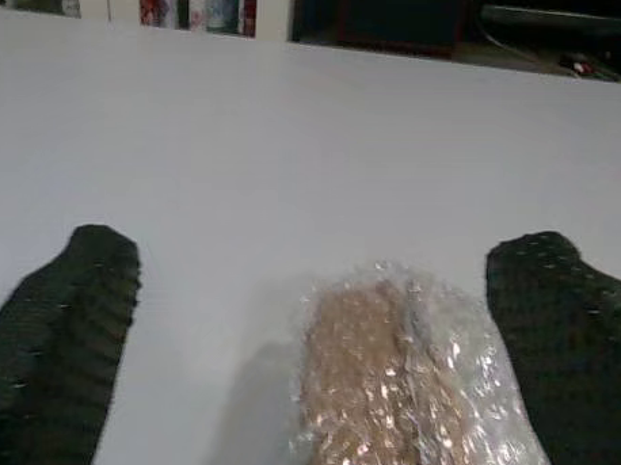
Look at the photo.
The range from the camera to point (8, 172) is 11.6 in.
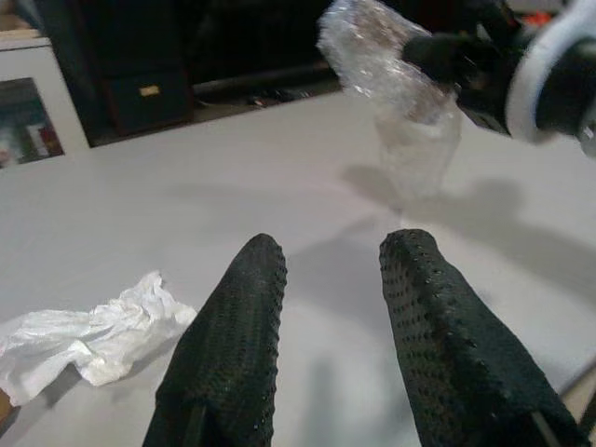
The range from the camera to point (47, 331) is 8.4 in.
